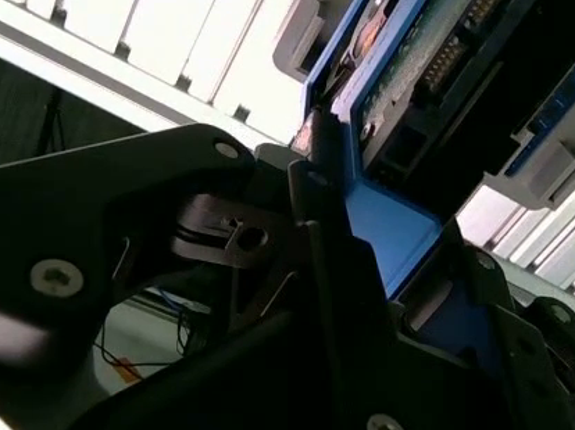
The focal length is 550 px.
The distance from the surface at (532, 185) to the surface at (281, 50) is 17.7 cm.
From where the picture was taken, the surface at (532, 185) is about 33.7 cm away.
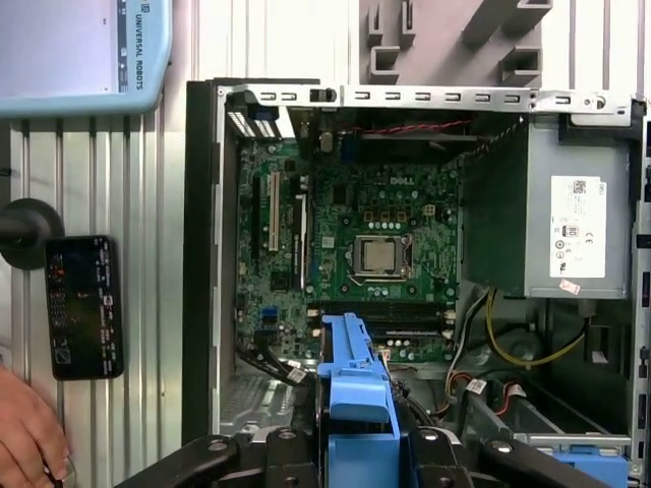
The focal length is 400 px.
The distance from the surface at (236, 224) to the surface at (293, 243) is 10.0 cm.
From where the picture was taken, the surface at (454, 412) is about 41.6 cm away.
